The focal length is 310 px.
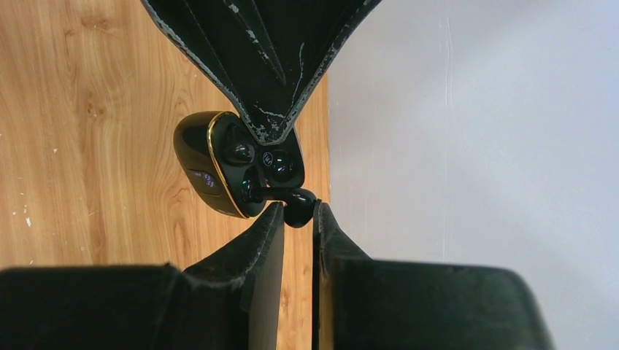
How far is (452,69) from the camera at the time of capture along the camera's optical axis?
0.505m

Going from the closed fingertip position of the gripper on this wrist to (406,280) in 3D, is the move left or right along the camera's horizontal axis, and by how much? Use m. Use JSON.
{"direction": "right", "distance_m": 0.016}

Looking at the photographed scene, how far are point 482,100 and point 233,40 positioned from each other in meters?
0.490

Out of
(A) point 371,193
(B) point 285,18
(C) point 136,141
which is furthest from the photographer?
(A) point 371,193

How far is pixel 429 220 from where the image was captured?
1.806ft

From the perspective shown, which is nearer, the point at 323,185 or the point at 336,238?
the point at 336,238

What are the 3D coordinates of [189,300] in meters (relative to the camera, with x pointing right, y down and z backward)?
(-0.013, 0.015, -0.036)

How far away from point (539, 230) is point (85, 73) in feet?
2.018

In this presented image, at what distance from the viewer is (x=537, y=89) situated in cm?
44.1

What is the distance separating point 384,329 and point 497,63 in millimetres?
549

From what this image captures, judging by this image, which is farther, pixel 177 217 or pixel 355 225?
pixel 355 225

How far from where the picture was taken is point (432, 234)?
0.549 metres

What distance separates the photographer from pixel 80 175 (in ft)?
1.052

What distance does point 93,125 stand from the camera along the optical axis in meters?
0.327

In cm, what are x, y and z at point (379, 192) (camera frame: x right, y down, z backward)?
(14.0, 3.6, -60.5)

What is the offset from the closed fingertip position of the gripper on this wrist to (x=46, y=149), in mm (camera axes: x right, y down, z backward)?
(-244, -41, -149)

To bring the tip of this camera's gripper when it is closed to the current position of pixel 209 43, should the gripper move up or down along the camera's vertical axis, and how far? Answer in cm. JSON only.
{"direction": "up", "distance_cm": 6.1}

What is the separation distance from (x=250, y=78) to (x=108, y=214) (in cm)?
31.2

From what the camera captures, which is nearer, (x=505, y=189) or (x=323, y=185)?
(x=505, y=189)

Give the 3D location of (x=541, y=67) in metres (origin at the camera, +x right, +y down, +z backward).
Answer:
(0.331, -0.149, -0.436)

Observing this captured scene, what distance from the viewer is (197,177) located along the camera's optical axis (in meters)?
0.136

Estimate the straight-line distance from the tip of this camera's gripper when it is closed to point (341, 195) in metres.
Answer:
0.515

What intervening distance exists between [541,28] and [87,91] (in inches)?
22.73

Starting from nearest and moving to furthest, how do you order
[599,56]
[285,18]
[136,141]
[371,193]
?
[285,18] < [136,141] < [599,56] < [371,193]

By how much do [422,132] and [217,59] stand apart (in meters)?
0.493

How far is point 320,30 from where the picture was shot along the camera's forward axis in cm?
9.6

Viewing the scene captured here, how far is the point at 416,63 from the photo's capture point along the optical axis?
1.767ft
